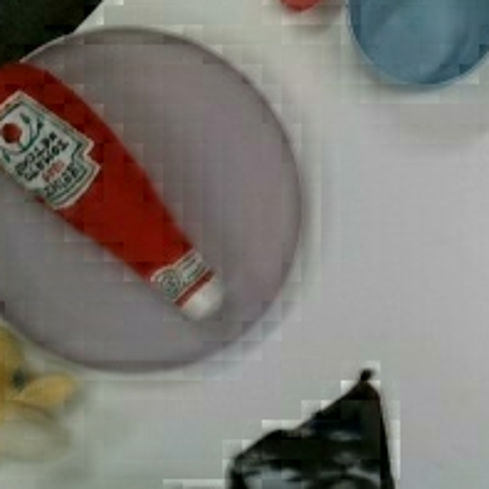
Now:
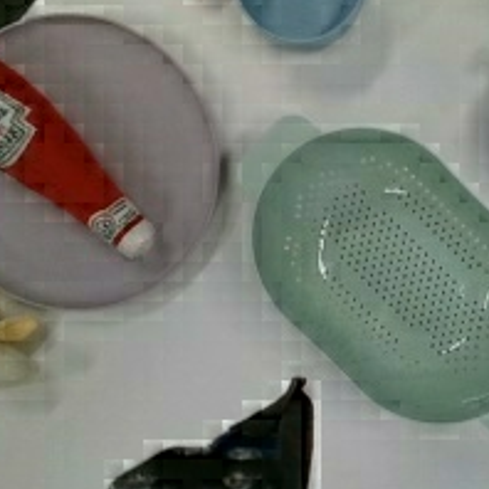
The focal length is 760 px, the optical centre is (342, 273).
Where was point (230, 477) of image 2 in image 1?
on the gripper
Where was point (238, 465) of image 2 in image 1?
on the gripper
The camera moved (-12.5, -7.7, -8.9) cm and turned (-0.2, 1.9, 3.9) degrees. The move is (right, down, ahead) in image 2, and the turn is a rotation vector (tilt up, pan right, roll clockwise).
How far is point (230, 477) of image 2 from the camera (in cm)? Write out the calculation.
Same point in image 1: it moves with the camera, so can't triangulate
Estimated depth ≈ 11.1 cm
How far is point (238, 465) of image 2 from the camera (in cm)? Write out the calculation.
Same point in image 1: it moves with the camera, so can't triangulate
Estimated depth ≈ 11.6 cm
